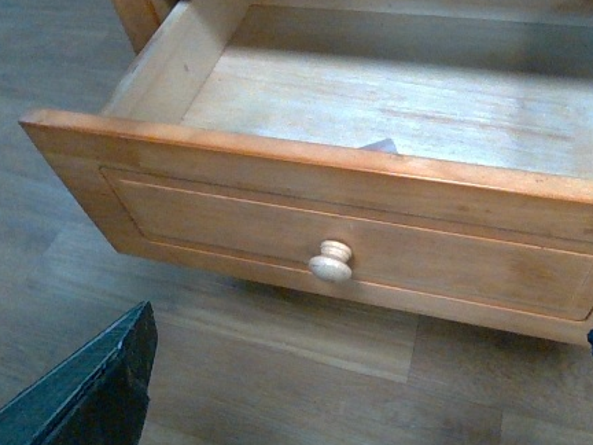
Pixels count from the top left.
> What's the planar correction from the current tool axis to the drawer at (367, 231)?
Move 14 millimetres right and 98 millimetres down.
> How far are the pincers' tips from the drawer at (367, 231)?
Distance is 201 millimetres.
